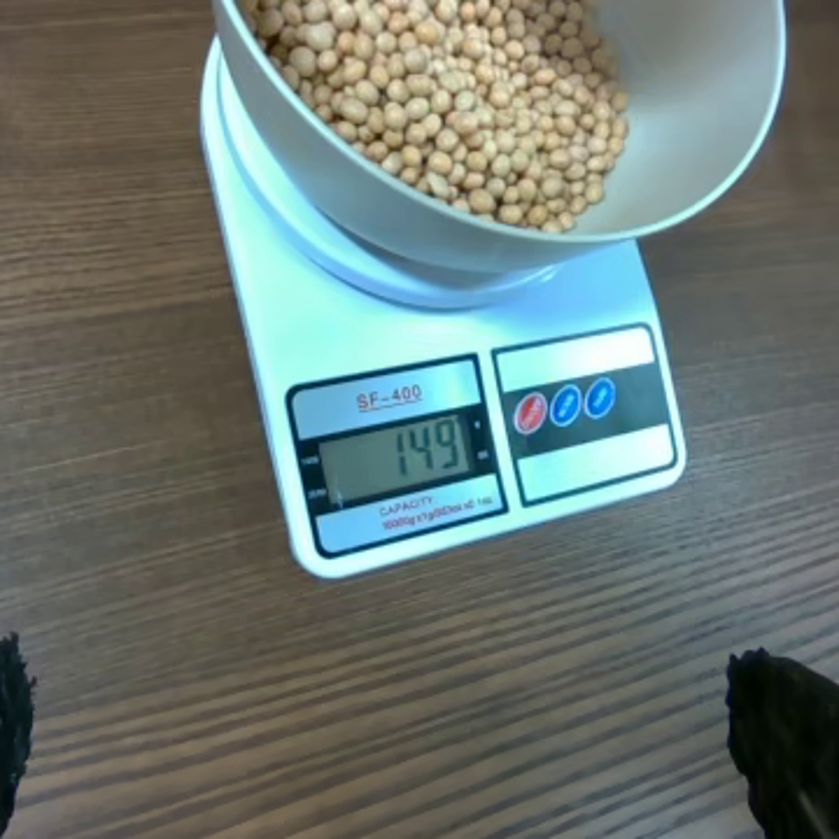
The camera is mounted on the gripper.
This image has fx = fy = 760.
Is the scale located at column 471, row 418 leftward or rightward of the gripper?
The answer is right.

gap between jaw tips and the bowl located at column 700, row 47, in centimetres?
Looks like 23.0 centimetres.

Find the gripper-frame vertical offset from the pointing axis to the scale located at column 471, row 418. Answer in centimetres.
Go 4.0 centimetres down.

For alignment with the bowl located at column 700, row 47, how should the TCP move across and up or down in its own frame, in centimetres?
The gripper should go 9.6 centimetres right and 7.4 centimetres up.

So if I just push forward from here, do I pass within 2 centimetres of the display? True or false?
False

